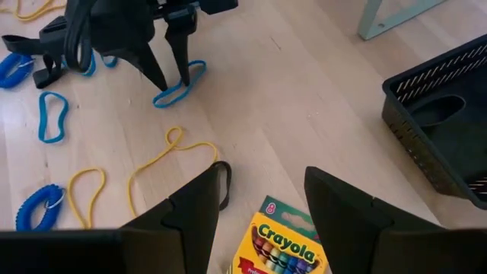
What's the left-right and up-down distance between where the gripper is pointing and the yellow-green crayon box at pixel (x=279, y=248) in millimetres? Use signs: + is left and down. (-21, 109)
How far do I need to slide sideways to line up with the blue strip at pixel (x=42, y=109) in millimetres? Positive means left. 262
fingers to the blue loop clip at pixel (x=49, y=195) how far
Report lengths in millimetres. 266
How would the gripper need to translate, in its own coordinates, for its tips to touch the basket at pixel (x=452, y=74) in millimetres? Use signs: + is left and down and forward. (-189, -28, 144)
